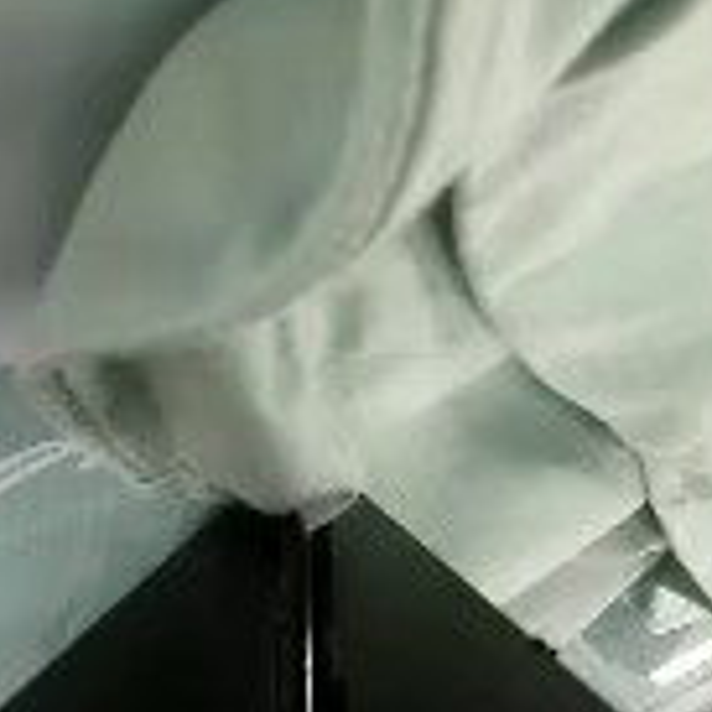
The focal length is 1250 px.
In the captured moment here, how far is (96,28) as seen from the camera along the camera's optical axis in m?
0.116

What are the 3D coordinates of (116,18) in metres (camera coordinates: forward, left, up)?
(0.116, 0.022, 0.032)

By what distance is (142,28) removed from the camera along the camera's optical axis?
0.389 feet

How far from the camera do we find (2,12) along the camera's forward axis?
0.110 m

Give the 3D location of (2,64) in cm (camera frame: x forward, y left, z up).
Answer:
(11.3, 3.2, 2.7)

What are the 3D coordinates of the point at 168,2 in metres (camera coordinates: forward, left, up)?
(0.118, 0.018, 0.034)

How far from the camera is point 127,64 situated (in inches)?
4.74

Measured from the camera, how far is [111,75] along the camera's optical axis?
120mm

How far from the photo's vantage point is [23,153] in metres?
0.121

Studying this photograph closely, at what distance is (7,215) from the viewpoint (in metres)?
0.125

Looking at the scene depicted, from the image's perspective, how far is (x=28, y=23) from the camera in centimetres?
11.2

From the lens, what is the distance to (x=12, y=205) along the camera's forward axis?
12.4 centimetres
